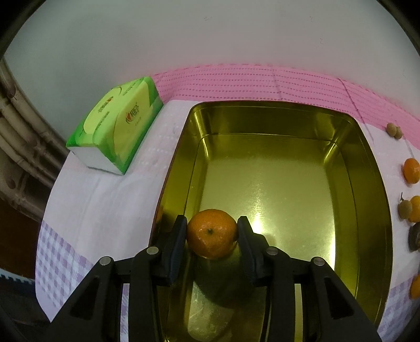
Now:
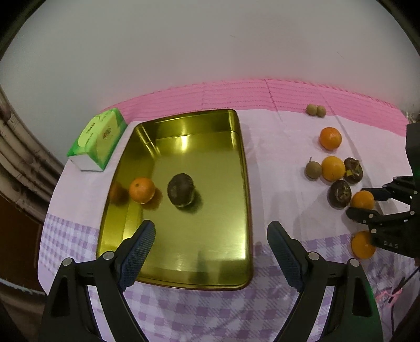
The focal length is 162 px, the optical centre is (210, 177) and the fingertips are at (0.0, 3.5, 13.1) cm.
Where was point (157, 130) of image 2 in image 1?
[224, 119]
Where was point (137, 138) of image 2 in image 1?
[193, 127]
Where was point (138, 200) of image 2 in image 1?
[207, 258]
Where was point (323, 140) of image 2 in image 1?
[407, 172]
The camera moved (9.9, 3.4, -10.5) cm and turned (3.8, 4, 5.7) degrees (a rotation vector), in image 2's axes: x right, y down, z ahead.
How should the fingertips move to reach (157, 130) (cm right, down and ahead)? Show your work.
Match in image 1: (224, 119)
Lens distortion: too large to triangulate
Depth by eye ≈ 27.6 cm
Right of the camera ≈ -9.7 cm
Down from the camera ≈ -8.6 cm
Offset = (right, down, depth) - fingertips = (-9.7, -8.6, 27.6) - (0.0, 3.5, 13.1) = (-9.7, -12.1, 14.5) cm
Between the fingers? no
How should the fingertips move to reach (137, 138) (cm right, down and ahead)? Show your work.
Match in image 1: (193, 127)
Lens distortion: too large to triangulate
Depth by eye ≈ 26.3 cm
Right of the camera ≈ -13.1 cm
Down from the camera ≈ -7.1 cm
Offset = (right, down, depth) - fingertips = (-13.1, -7.1, 26.3) - (0.0, 3.5, 13.1) = (-13.1, -10.6, 13.2) cm
Between the fingers? no
